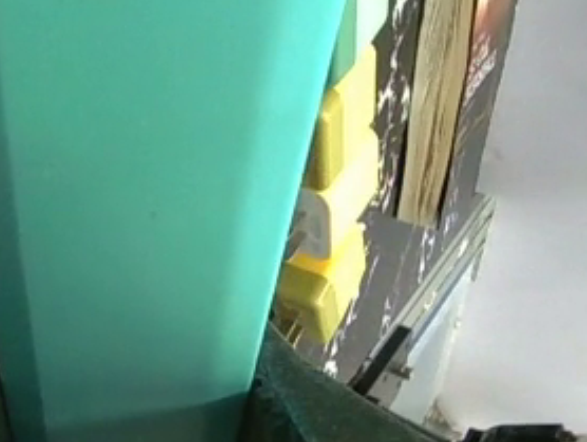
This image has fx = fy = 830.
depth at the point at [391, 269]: 55.7 cm
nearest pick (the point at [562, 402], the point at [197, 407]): the point at [197, 407]
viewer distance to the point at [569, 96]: 69.8 cm
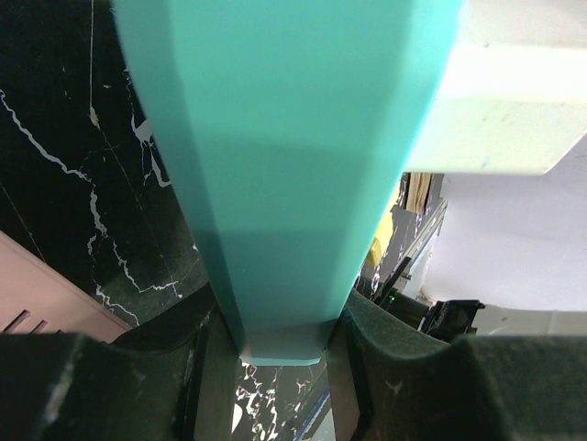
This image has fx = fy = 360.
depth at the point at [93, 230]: 12.8 cm
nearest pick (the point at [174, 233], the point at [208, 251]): the point at [208, 251]
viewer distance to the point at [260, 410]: 30.8 cm
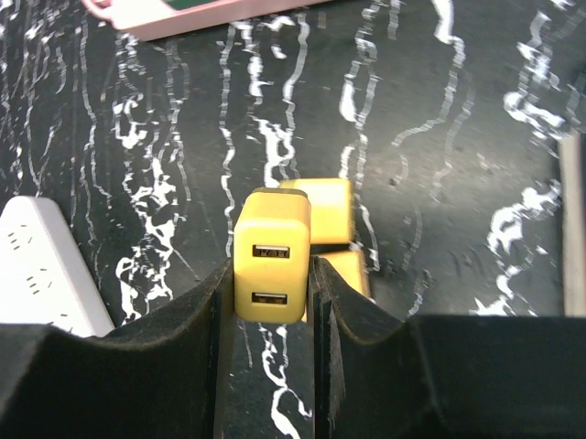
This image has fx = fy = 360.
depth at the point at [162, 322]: 8.0 cm
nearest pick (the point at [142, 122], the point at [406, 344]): the point at [406, 344]
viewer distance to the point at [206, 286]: 10.7 cm
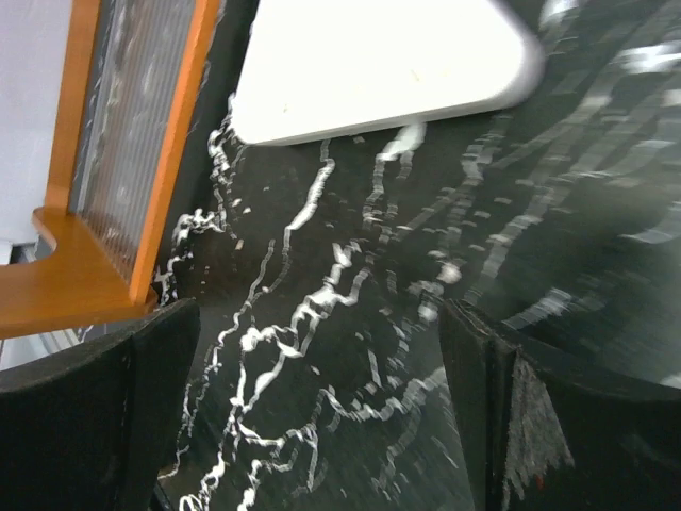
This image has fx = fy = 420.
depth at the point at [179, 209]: 32.1 cm
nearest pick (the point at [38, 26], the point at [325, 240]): the point at [325, 240]
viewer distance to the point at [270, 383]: 27.0 cm
